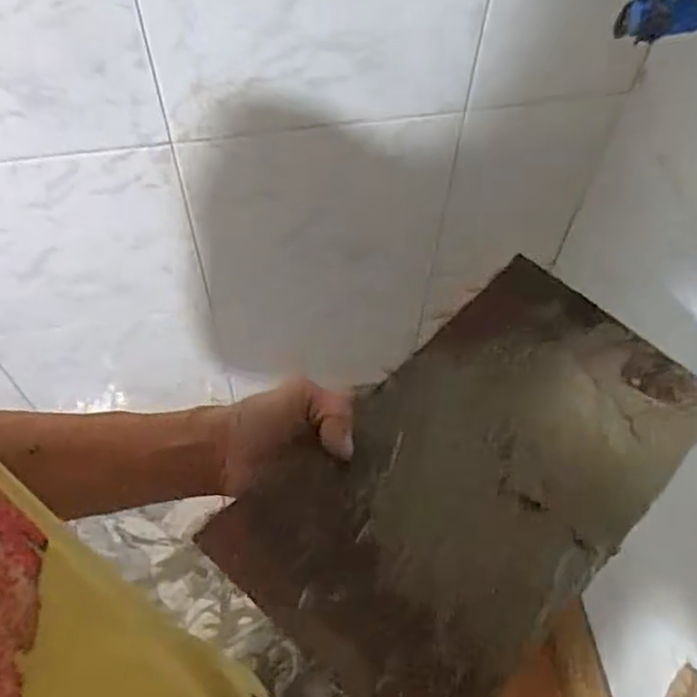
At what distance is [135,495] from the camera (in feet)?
1.71

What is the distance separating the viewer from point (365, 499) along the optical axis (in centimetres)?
50.9

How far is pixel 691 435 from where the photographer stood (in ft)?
1.79

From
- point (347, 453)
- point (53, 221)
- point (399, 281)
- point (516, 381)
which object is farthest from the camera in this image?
point (399, 281)

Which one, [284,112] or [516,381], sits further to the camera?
[284,112]

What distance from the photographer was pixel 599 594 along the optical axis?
0.99 m

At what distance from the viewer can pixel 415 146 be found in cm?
84.5

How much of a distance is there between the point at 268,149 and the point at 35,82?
232 millimetres

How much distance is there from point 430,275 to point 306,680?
30.44 inches

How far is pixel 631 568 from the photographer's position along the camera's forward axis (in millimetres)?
927

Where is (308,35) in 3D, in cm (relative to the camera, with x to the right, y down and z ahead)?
(-3.6, -28.0, 69.3)

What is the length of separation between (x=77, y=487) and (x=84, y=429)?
3.9cm

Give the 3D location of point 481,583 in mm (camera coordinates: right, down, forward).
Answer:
(83, 147, 473)

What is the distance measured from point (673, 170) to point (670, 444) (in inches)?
14.37

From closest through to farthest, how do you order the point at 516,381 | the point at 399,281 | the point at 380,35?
the point at 516,381 < the point at 380,35 < the point at 399,281

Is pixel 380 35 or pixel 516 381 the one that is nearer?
pixel 516 381

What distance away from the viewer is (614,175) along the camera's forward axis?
2.910ft

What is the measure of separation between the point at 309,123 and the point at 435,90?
132mm

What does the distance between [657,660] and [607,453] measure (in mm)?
536

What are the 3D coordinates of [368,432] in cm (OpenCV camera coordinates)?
(1.4, 5.9, 52.9)

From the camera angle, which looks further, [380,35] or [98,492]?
[380,35]

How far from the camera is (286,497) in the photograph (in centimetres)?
50.3

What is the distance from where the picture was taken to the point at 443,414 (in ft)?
1.78
